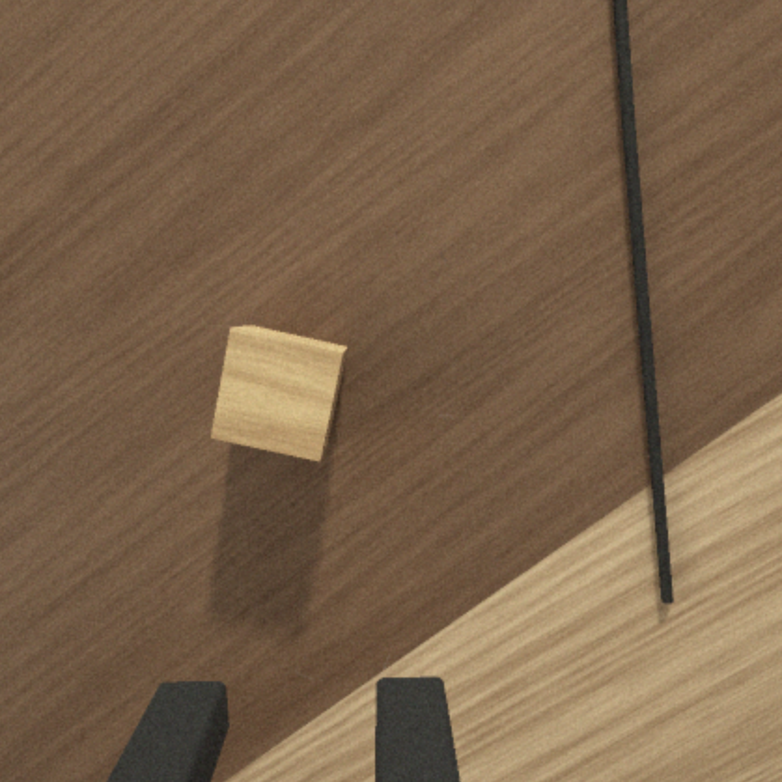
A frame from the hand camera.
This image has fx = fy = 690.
> How big a vertical shift, in the end effector's frame, aims the gripper at the block in mm?
up 35 mm
> Determine the vertical component, in the gripper camera image, of pixel (139, 391)'s offset from the gripper's pointing line. Use mm.
up 31 mm
> If the gripper moves 60 mm in the direction it points, is it still short of the block, or not? (Y/N)
Y
> Tell me whether the block sits left of the fingers. (Y/N)
Y
> For alignment with pixel (512, 691), what lateral step should the arm take in mm?
right 53 mm
> How far away does pixel (139, 391) sit from the point where this was shot in mm?
around 196 mm
> How far is pixel (512, 691) in front of your fingers, counting only the gripper's forward direction in mm?
around 102 mm
> distance left right from fingers to pixel (139, 391) in mm?
left 57 mm
